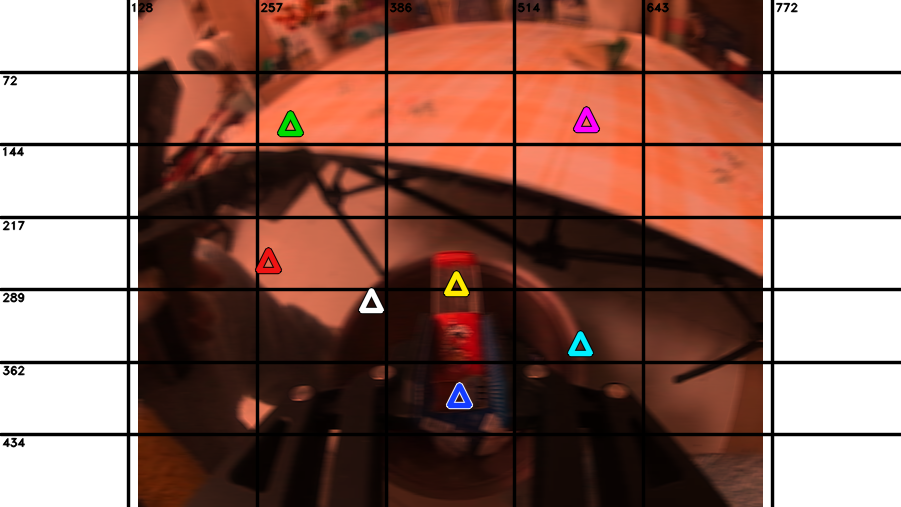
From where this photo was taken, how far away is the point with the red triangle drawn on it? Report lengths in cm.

87.2 centimetres

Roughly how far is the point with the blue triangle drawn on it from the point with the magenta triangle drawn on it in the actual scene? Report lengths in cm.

18.8 centimetres

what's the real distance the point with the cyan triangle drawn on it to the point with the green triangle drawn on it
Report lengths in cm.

42.8 centimetres

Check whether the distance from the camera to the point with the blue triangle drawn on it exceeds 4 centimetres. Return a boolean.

true

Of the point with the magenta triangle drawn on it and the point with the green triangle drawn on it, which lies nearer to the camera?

the point with the magenta triangle drawn on it

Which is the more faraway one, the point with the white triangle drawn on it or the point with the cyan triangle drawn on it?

the point with the white triangle drawn on it

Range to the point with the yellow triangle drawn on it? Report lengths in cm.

13.4 centimetres

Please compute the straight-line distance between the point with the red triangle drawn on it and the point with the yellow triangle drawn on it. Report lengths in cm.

103.5 centimetres

